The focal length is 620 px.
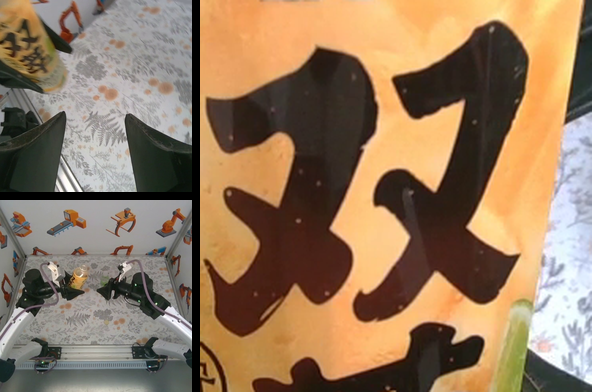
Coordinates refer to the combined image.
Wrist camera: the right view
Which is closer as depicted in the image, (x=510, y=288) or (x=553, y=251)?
(x=510, y=288)

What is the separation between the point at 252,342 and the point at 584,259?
1.879 ft

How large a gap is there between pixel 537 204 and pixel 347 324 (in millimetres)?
25

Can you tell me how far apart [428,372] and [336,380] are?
1.1 cm

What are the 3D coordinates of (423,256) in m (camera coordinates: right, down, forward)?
(0.003, 0.006, 0.063)

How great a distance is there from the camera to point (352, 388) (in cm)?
6.6

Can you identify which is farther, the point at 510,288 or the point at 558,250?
the point at 558,250

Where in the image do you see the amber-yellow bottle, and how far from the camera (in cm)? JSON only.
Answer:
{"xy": [346, 182], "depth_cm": 5.8}

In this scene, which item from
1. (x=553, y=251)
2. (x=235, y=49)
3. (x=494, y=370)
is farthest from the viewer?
(x=553, y=251)

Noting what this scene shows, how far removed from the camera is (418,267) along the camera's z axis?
0.063 meters

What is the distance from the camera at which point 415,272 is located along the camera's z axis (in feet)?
0.207

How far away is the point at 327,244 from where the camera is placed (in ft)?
0.195

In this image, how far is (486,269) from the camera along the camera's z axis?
0.067 metres

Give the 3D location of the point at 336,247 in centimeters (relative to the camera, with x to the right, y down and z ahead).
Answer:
(-0.6, 0.5, 6.0)

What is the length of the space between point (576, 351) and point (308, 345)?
1.663ft

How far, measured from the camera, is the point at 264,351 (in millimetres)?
64

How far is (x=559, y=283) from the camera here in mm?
579

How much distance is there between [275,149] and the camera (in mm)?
56
